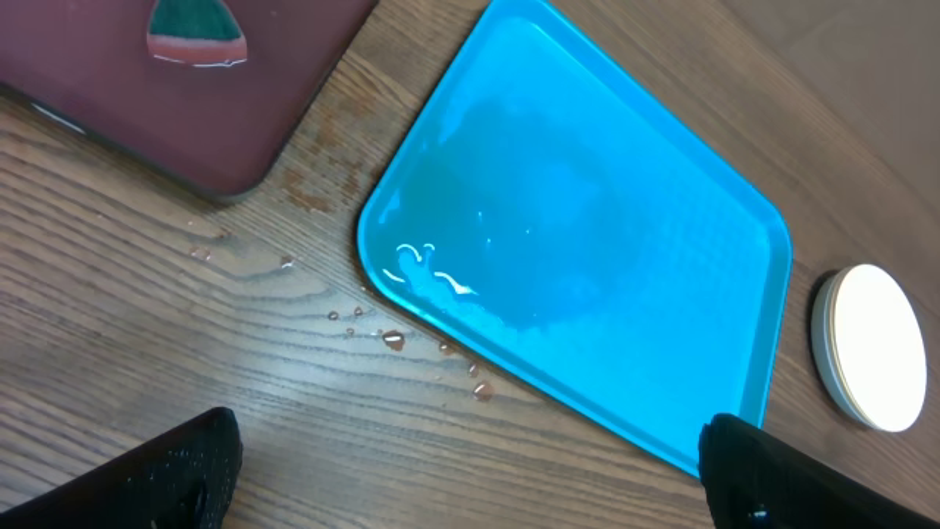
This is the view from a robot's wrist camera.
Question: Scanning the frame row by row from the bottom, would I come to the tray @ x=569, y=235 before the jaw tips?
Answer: no

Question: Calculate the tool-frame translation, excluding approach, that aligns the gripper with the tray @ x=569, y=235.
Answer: right: 82 millimetres / down: 82 millimetres

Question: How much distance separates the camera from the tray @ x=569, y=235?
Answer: 400 millimetres

